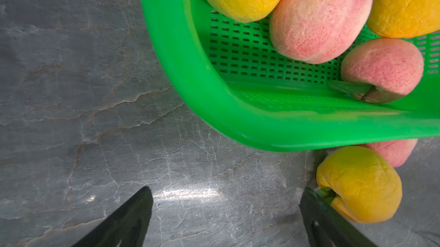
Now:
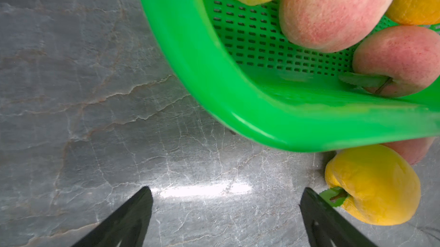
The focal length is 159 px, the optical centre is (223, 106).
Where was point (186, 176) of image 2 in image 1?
[185, 176]
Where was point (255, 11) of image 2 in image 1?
[248, 26]
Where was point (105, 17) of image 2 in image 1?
[115, 35]
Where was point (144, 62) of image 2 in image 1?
[148, 73]
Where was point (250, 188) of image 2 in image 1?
[244, 188]
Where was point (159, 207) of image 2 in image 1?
[160, 205]
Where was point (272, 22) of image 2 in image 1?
[264, 36]
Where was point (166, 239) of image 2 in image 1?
[167, 234]
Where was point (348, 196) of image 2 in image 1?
[336, 195]
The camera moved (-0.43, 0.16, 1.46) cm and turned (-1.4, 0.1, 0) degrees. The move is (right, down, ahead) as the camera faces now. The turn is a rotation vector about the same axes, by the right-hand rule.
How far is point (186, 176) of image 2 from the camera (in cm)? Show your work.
Same point in image 1: (185, 176)
Lens distortion: small
Without the rotation = (185, 176) rotated by (1.4, -0.1, 0) degrees = (185, 171)
Parallax in y = 171 - 176 = -5 px, too small to triangulate
Depth by eye ~ 13.9 cm
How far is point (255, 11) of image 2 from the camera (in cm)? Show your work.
Same point in image 1: (248, 26)
Lens distortion: small, but non-square pixels can throw off triangulation
Depth by eye ~ 15.2 cm
